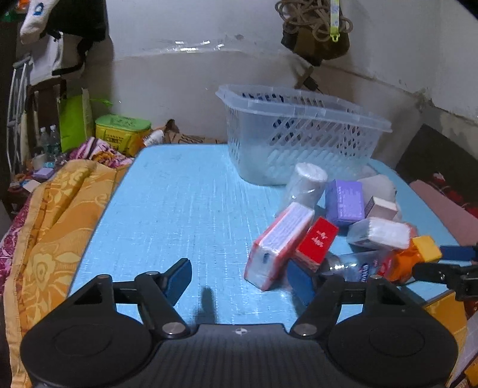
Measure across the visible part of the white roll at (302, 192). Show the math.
Actual size ≈ 4.0 cm
Endpoints: (285, 185), (319, 199)
Size in the image = √((319 − 285)² + (199 − 185)²) = 37 px
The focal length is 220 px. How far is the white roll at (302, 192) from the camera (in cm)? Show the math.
Distance = focal length × actual size / size in the image = 220 × 4.0 / 37 = 23.8 cm
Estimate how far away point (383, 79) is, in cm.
83.7
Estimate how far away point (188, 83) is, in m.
0.892
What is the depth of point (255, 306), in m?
0.176
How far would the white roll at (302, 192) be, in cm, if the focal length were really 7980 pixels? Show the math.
Distance = focal length × actual size / size in the image = 7980 × 4.0 / 37 = 862.7 cm
